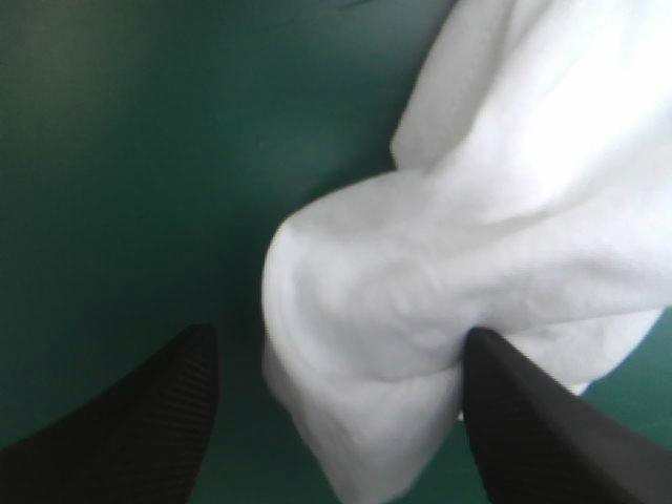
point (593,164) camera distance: 109 millimeters
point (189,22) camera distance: 118 millimeters
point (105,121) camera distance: 126 millimeters
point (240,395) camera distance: 140 millimeters
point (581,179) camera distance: 109 millimeters
